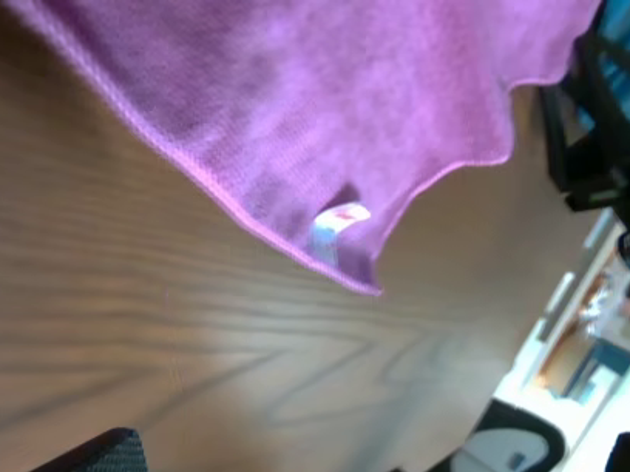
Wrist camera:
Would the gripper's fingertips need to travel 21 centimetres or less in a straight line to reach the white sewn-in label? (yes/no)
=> yes
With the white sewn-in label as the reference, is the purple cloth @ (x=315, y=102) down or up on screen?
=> up
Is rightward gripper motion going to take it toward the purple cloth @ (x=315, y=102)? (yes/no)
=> no
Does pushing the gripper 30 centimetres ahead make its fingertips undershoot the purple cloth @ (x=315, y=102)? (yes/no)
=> no
